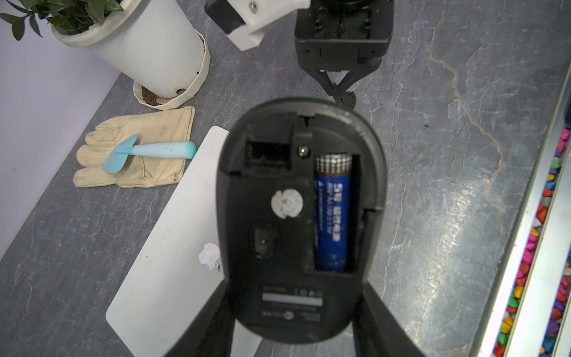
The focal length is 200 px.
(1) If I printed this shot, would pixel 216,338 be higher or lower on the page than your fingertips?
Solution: In the shot, pixel 216,338 appears lower than the fingertips.
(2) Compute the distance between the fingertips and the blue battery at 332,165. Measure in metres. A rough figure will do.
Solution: I'd put it at 0.06 m.
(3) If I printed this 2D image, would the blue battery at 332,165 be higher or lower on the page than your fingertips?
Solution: The blue battery at 332,165 is higher in the 2D image.
